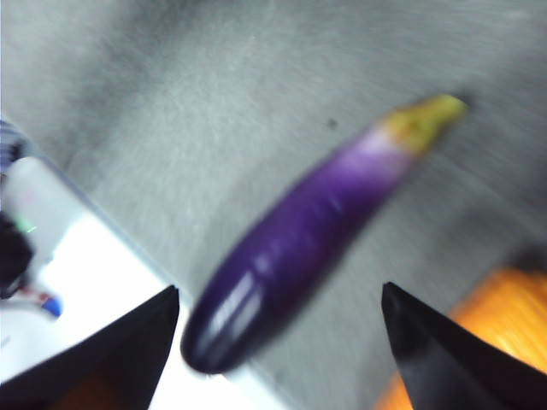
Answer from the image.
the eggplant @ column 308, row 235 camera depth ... 20.3 cm.
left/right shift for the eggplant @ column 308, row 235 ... 1.4 cm right.
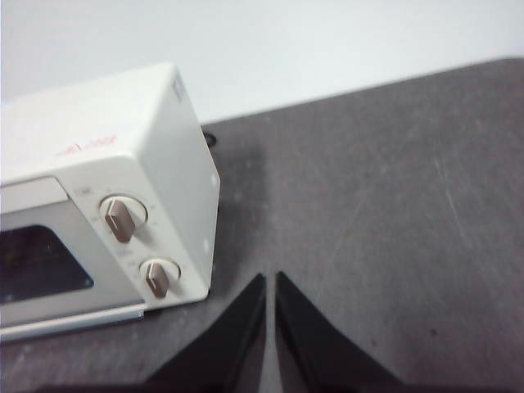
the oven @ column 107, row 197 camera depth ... 28.3 cm.
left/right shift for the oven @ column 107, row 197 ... 12.3 cm left.
